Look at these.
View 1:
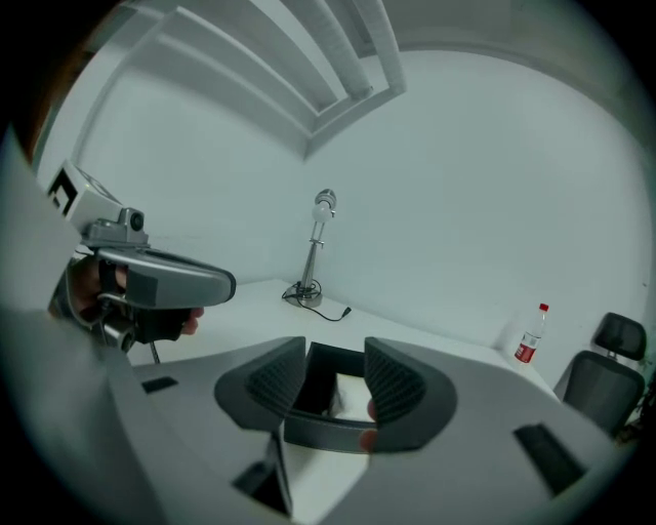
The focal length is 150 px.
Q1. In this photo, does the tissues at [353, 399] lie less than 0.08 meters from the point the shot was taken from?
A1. no

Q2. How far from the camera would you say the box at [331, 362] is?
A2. 0.222 meters

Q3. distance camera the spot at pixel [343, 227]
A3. 0.685 meters

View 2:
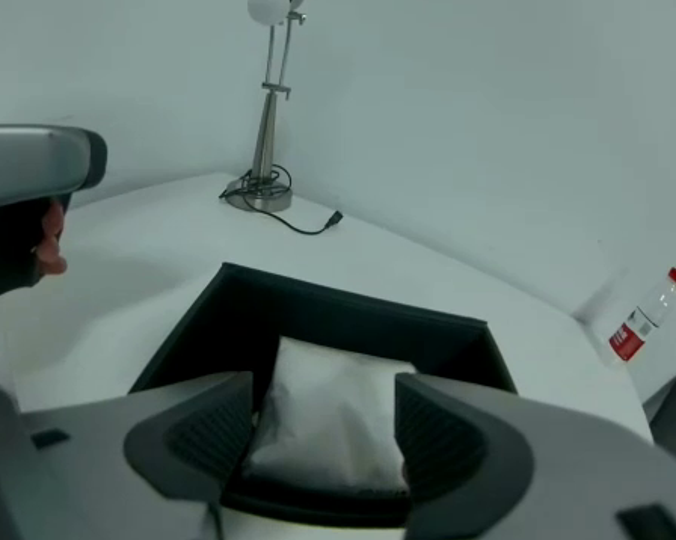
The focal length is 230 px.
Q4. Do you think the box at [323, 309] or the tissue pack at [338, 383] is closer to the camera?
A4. the tissue pack

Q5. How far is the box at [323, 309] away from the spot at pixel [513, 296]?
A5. 0.458 meters

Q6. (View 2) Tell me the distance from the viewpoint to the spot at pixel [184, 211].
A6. 0.379 meters

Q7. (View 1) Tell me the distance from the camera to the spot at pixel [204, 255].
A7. 0.495 meters

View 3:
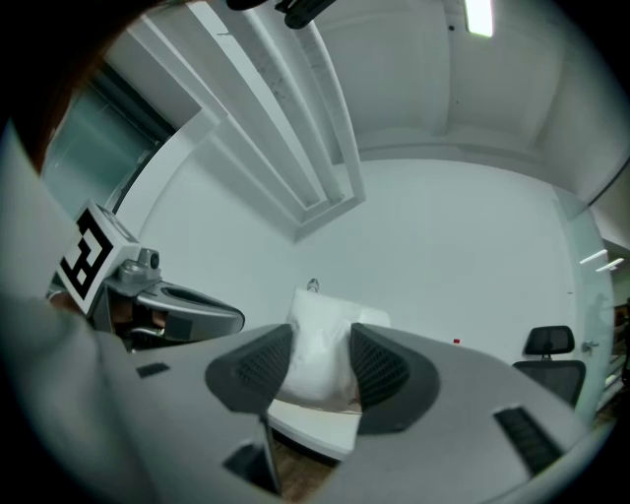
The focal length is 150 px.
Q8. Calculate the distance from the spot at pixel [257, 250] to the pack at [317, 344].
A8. 0.869 meters

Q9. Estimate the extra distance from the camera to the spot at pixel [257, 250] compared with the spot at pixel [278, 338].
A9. 0.796 meters

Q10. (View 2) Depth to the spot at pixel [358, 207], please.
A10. 0.547 meters

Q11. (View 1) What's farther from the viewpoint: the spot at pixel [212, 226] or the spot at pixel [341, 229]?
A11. the spot at pixel [341, 229]

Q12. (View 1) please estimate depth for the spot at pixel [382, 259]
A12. 0.602 meters

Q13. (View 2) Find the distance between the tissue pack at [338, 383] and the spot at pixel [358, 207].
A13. 0.477 meters

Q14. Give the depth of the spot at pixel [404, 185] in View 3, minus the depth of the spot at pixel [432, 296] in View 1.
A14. 0.510 meters

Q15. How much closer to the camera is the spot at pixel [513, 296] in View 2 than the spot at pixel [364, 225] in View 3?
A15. 0.616 meters

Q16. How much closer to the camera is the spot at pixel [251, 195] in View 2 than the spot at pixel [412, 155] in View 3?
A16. 0.817 meters

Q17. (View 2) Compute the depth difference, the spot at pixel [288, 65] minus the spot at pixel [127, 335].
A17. 0.281 meters

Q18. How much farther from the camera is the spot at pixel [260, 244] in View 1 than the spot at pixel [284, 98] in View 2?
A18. 0.200 meters

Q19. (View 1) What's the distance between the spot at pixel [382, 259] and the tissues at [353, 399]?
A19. 0.512 meters

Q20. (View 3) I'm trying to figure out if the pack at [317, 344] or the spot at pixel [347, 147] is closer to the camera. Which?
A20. the pack at [317, 344]

